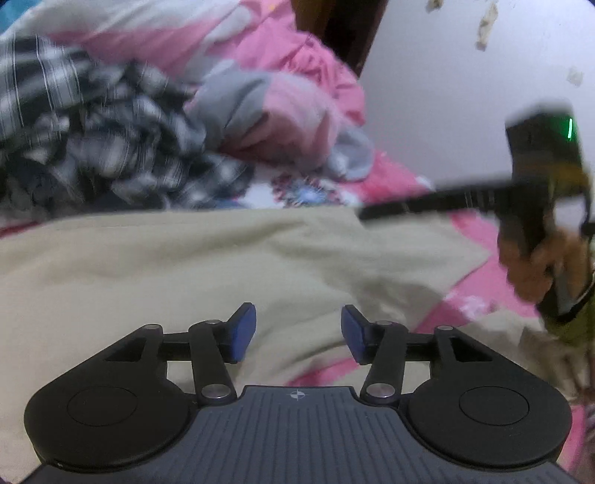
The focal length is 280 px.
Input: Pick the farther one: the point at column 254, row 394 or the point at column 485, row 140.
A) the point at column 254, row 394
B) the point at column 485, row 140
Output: B
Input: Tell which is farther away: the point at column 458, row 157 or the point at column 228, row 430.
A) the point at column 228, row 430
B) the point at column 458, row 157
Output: B
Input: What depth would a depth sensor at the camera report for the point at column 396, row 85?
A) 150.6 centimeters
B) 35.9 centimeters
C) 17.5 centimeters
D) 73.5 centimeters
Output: A
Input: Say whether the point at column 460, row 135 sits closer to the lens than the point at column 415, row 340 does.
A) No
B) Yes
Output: A
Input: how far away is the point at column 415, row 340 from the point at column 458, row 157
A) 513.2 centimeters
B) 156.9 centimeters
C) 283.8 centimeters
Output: B
